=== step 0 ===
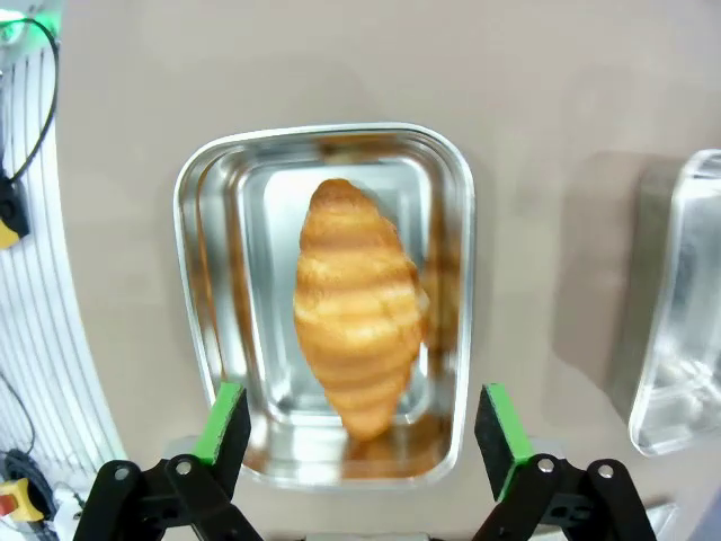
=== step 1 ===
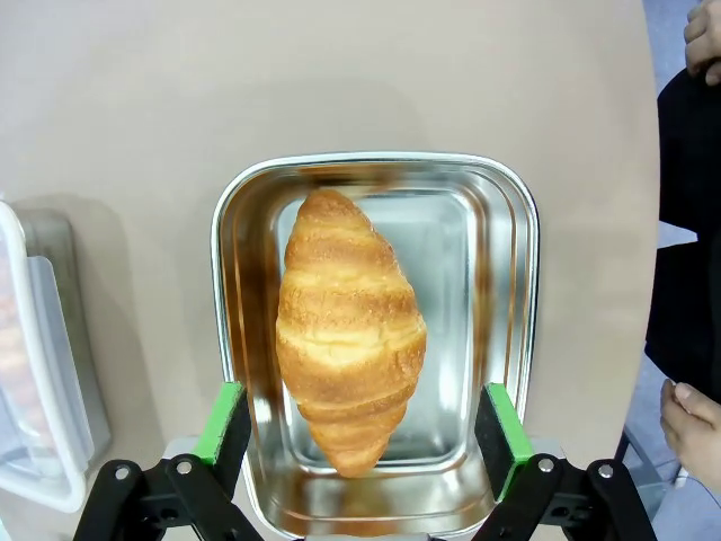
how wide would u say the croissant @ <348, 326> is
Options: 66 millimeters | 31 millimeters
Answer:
66 millimeters
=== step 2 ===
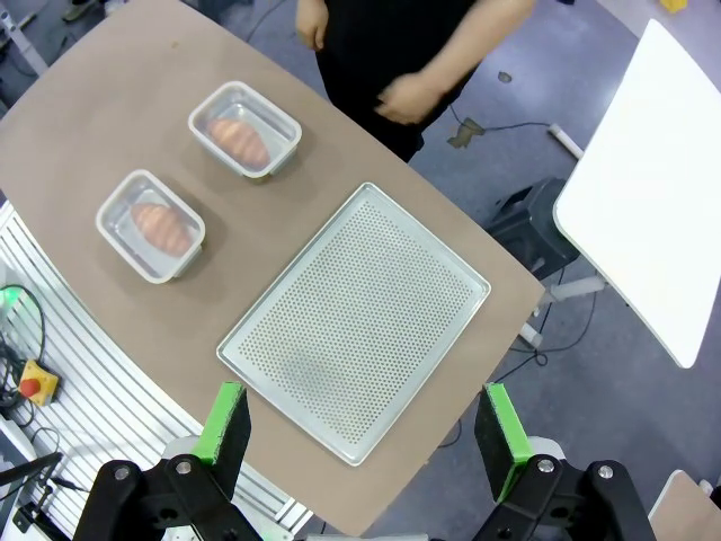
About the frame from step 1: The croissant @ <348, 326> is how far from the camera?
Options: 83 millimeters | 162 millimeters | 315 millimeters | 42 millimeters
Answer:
162 millimeters
